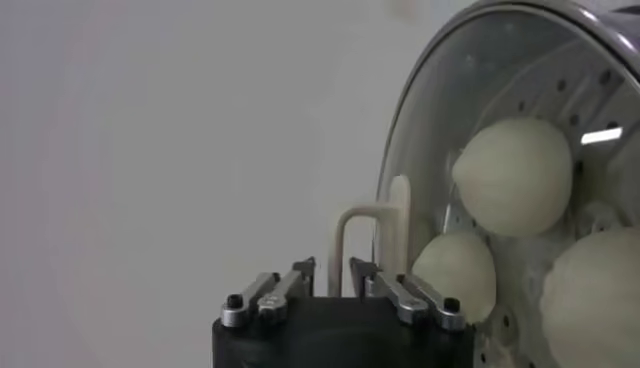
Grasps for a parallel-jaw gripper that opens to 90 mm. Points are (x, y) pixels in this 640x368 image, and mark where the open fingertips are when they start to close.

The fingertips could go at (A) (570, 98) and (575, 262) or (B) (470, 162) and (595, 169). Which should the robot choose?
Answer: B

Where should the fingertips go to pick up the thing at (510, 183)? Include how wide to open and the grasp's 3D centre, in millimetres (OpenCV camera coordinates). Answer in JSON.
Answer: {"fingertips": [[496, 241], [550, 112]], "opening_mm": 85, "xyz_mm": [118, -2, 193]}

